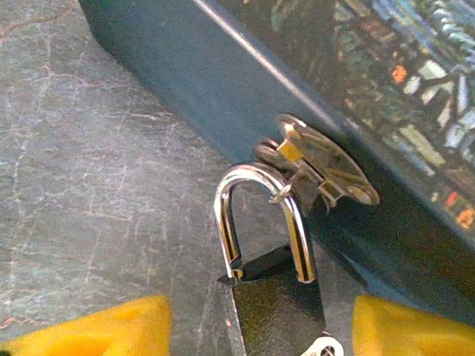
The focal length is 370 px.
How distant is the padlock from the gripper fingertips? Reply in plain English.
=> It's 0.2 inches.
